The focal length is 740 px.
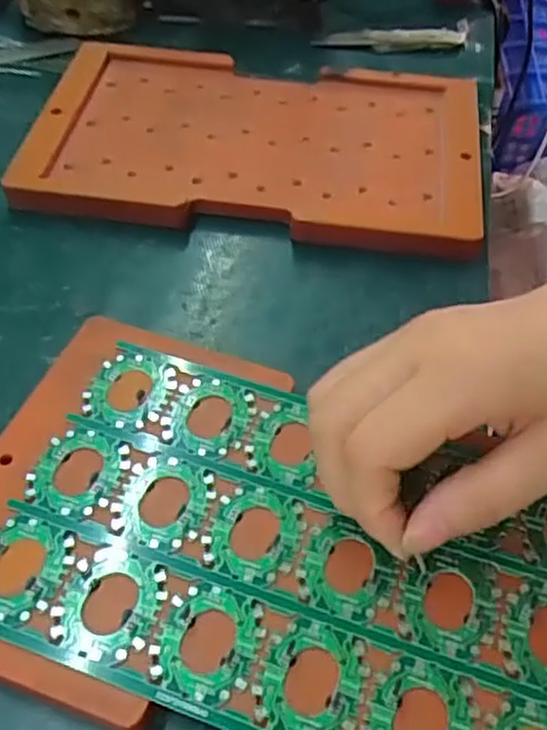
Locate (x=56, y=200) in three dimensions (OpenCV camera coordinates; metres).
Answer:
(-0.107, -0.081, 0.368)

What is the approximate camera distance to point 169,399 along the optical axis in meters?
0.29

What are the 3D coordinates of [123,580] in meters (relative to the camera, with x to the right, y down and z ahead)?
(-0.049, 0.071, 0.243)

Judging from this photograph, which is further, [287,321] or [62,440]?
[287,321]

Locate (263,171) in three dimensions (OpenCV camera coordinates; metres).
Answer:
(-0.005, -0.101, 0.384)

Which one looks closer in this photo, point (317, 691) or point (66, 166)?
point (317, 691)

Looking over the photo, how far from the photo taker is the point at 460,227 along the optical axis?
355 mm

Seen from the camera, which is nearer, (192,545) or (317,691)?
(317,691)

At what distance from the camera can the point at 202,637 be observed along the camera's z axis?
0.765ft

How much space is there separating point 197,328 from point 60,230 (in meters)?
0.09

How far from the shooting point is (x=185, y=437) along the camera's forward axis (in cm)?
27.8

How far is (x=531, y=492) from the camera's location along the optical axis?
222 mm

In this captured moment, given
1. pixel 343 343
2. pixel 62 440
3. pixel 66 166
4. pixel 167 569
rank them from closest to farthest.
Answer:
pixel 167 569
pixel 62 440
pixel 343 343
pixel 66 166

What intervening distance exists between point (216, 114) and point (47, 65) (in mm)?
122

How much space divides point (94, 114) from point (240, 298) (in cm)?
15.1

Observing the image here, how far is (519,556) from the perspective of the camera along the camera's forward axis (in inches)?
9.83

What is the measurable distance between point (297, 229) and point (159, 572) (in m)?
0.18

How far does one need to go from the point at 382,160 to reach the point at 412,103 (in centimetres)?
5.4

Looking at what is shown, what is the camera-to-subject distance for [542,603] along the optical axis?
239mm

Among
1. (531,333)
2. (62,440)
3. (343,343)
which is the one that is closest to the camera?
(531,333)

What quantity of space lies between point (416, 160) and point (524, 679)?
0.876 feet

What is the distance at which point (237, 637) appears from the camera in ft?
0.76

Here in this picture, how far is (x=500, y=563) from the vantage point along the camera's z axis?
0.815 ft
